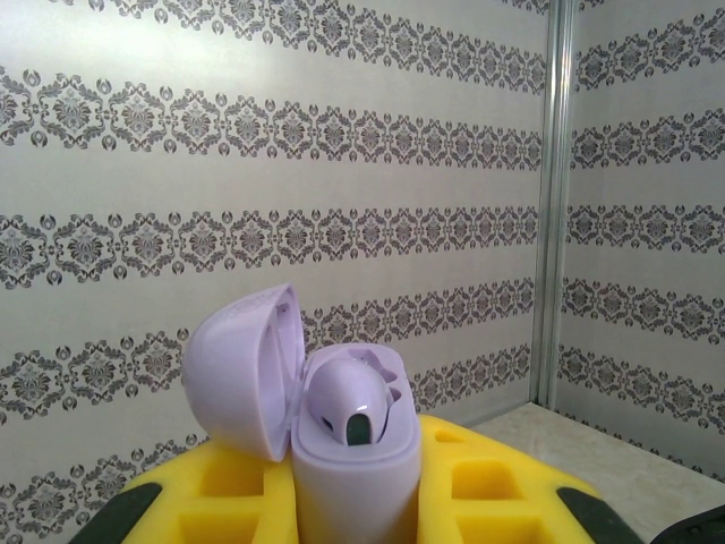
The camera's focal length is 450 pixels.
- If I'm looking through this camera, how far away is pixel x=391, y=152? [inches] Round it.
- about 26 inches
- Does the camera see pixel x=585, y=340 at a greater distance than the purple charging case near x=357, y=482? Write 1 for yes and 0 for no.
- 1
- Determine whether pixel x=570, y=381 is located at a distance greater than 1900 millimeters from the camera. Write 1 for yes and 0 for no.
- 0
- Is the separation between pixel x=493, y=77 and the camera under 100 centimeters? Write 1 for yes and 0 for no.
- 1
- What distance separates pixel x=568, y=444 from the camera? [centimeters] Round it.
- about 70 centimeters
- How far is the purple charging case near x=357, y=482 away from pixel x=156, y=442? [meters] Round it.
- about 0.54 meters
